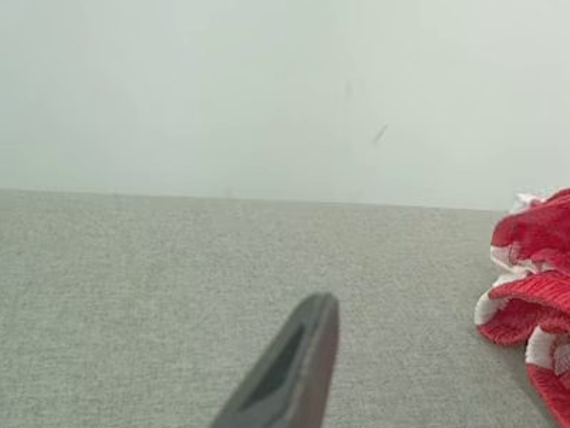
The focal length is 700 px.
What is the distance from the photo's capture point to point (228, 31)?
543mm

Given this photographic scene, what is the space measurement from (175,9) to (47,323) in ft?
0.995

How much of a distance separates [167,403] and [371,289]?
0.117 m

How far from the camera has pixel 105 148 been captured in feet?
1.882

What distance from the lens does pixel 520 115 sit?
1.948 ft

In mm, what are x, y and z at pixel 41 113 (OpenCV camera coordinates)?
(-170, -71, 557)

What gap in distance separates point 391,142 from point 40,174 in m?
0.269

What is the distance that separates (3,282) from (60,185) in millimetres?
270

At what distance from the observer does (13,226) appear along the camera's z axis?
1.211ft

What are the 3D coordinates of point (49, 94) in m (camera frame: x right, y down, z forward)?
(-0.164, -0.084, 0.552)

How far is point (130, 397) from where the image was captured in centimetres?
25.7

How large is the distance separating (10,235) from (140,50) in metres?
0.224

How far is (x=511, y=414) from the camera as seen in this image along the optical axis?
0.843ft

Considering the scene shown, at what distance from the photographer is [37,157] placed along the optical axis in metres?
0.571

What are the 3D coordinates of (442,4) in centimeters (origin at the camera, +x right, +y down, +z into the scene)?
(12.2, -16.6, 54.6)

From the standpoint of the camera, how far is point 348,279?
1.125 feet

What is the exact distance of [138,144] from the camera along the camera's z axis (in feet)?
1.882

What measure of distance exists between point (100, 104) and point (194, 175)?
0.278ft
